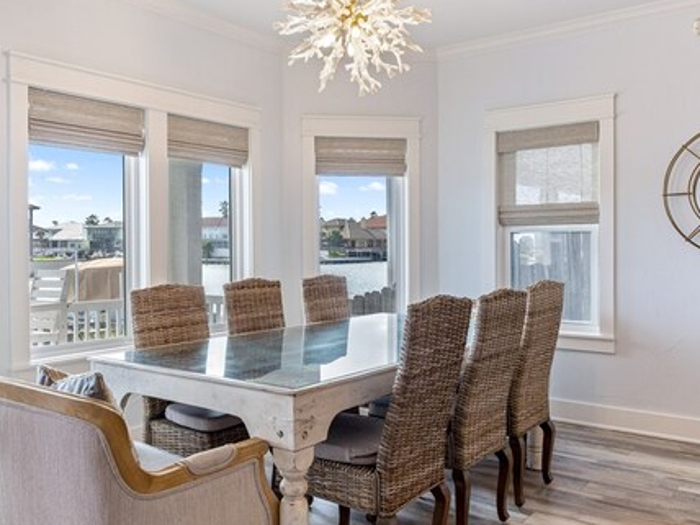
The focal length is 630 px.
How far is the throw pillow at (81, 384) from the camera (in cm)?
173.2
